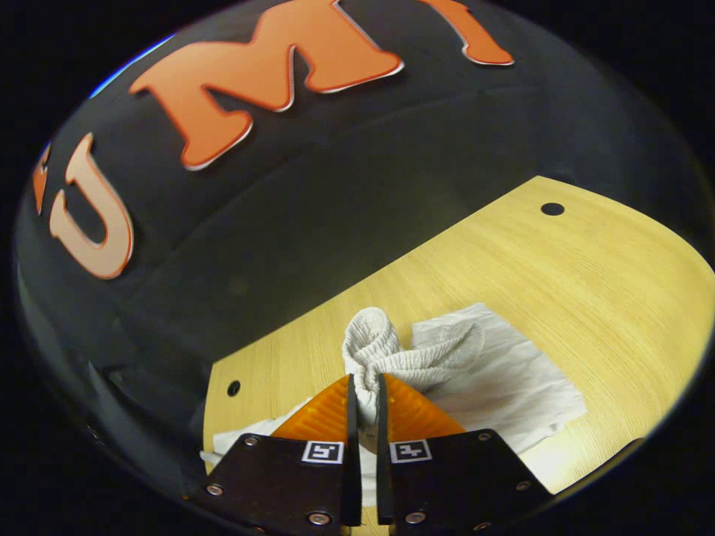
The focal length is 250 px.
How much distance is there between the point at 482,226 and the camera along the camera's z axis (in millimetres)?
509

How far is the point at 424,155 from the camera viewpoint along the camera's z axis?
42.4 cm

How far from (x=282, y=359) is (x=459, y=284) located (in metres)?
0.415

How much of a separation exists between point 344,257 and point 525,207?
1.586 feet

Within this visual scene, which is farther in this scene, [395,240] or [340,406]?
[395,240]

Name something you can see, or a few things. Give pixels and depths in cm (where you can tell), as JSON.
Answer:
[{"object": "trouser cloth", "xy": [517, 386]}, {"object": "table", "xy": [555, 260], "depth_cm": 32.6}]

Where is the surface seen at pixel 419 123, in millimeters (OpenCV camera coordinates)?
(117, -315, 370)

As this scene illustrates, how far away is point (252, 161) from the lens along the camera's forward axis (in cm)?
34.7

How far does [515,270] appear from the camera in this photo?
0.364 m

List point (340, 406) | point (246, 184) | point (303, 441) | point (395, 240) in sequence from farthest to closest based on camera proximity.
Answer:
point (395, 240) → point (246, 184) → point (340, 406) → point (303, 441)

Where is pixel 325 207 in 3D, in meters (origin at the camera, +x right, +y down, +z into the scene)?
(-0.064, -0.135, 0.453)

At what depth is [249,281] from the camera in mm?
507

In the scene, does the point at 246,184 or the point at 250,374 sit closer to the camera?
the point at 246,184

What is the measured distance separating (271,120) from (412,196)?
1.103 ft

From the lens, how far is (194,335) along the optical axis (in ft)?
1.658

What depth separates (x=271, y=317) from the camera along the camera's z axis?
1.881 feet

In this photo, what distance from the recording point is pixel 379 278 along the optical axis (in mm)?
558

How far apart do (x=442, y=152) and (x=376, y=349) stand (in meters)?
0.464
